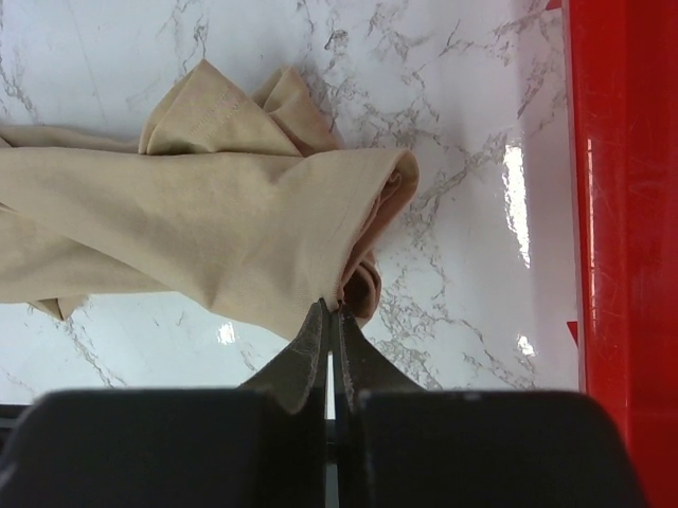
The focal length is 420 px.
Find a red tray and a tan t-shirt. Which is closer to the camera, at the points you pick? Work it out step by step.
Red tray: pixel (625, 212), depth ≈ 12.6 cm
Tan t-shirt: pixel (190, 212), depth ≈ 22.2 cm
Depths: 12.6 < 22.2
Closer to the camera: red tray
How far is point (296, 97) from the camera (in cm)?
20.4
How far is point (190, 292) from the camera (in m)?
0.22
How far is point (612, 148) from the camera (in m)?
0.12
